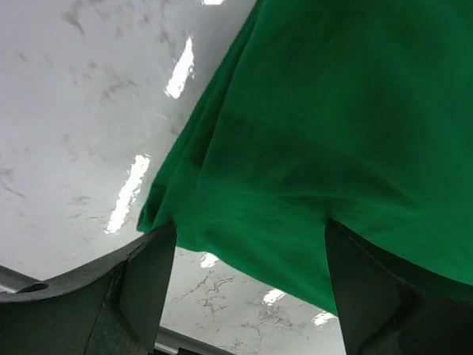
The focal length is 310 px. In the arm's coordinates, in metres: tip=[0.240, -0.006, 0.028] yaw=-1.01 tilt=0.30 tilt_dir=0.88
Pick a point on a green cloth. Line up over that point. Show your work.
Green cloth: pixel (350, 110)
Going straight down, the gripper lands at: (250, 213)
Gap right in the image ≈ 0.041 m
Gap up in the image ≈ 0.056 m
Image right, in the arm's axes = (cos(yaw), sin(yaw)) = (cos(-1.01), sin(-1.01)) = (0.532, -0.847)
Image up, in the arm's axes = (-sin(yaw), cos(yaw)) = (0.847, 0.532)
Move = gap right × image right + gap up × image up = 0.041 × (0.532, -0.847) + 0.056 × (0.847, 0.532) = (0.069, -0.005) m
Goal = tip + move = (0.240, -0.006) + (0.069, -0.005) = (0.309, -0.011) m
Length of the move = √(0.069² + (-0.005)²) = 0.069 m
Lined up before moving (within 0.02 m)? 0.069 ≥ 0.02, so no
